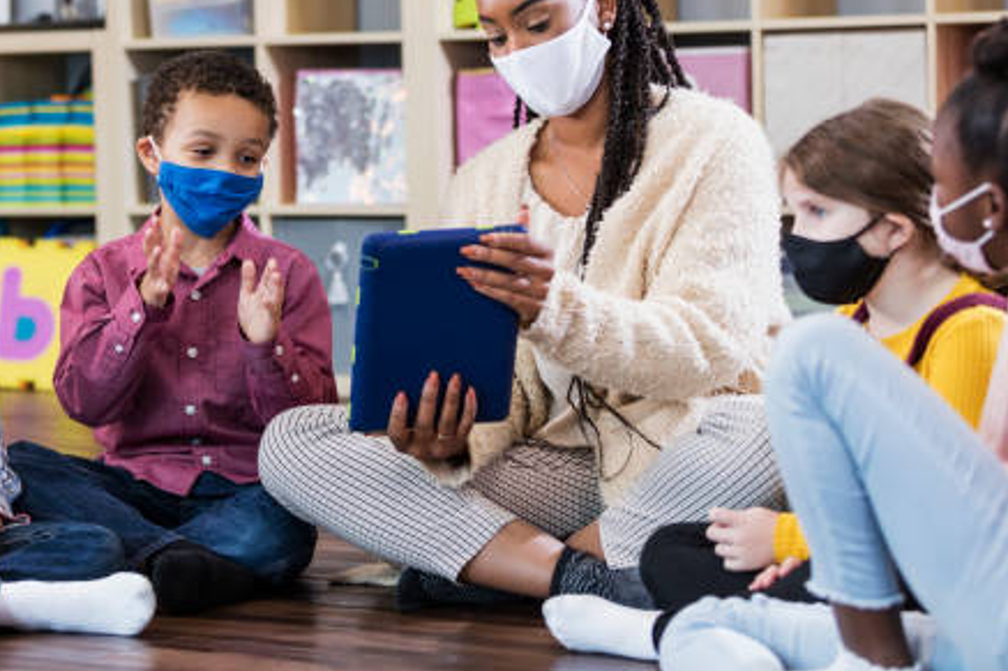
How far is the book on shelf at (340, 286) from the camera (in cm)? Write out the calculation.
Endpoints: (340, 217), (340, 376)
Actual size ≈ 36.0 cm
Size in pixels = 376 - 217 = 159 px
Focal length ≈ 1790 px
Distance = focal length · actual size / size in pixels = 1790 · 36.0 / 159 = 405.3 cm
